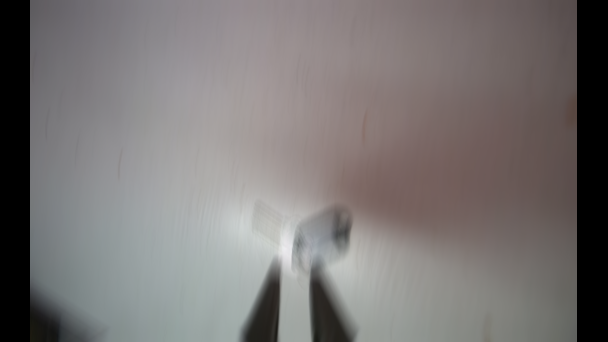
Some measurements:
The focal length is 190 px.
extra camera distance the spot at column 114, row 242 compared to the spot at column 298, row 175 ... 6.5 centimeters
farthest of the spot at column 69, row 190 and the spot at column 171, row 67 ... the spot at column 69, row 190
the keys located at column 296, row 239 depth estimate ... 15.9 centimeters
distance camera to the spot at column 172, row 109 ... 18.1 centimeters
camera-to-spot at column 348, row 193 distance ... 14.5 centimeters
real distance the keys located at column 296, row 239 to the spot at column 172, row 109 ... 16.0 centimeters
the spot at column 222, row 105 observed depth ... 16.6 centimeters
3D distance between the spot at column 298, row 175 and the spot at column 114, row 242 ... 23.1 centimeters
